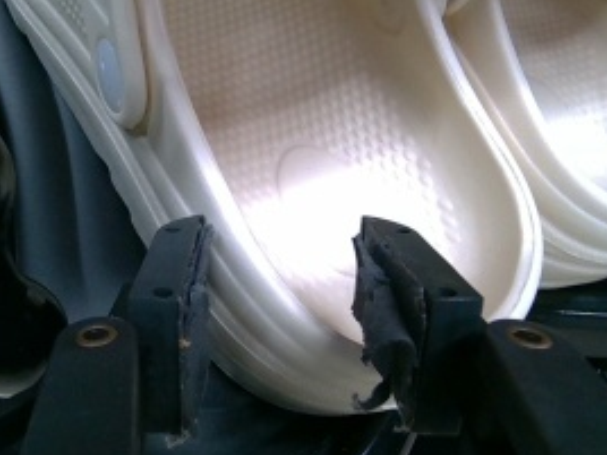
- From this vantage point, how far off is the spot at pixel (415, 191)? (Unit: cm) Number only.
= 13.6
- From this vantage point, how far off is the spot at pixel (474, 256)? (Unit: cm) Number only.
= 11.5
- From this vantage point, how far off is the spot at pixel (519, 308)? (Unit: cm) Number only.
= 10.2
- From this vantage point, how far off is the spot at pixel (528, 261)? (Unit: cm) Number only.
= 10.7
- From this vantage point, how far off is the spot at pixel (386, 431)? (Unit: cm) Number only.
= 11.9
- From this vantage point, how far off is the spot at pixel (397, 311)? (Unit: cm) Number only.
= 8.1
